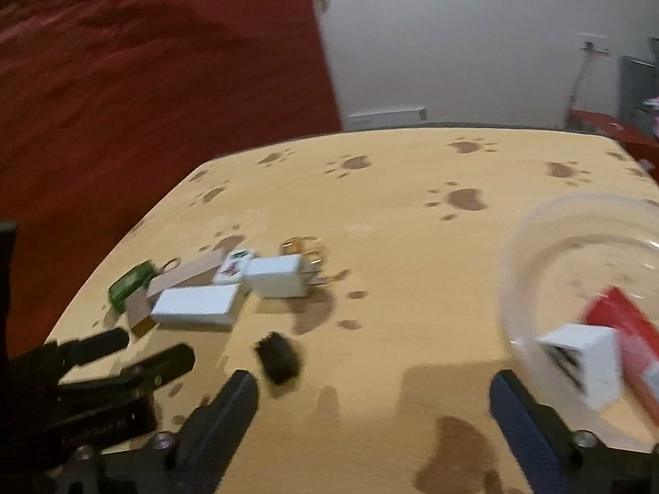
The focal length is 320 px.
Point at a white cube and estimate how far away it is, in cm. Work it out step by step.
Location: (276, 275)
Opposite edges: (277, 256), (279, 298)
Size in pixels = √((279 − 277)² + (298 − 256)²) = 42 px
Physical size ≈ 3.1 cm
Distance from the camera = focal length × physical size / size in pixels = 320 × 3.1 / 42 = 23.6 cm
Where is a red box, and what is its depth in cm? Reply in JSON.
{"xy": [610, 311], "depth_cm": 14.8}
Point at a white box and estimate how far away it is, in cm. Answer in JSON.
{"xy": [212, 304], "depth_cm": 22.6}
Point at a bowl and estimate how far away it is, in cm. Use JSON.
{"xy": [581, 245], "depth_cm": 22.8}
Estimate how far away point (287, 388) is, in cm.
18.3
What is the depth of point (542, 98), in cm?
127.8
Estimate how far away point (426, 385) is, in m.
0.172
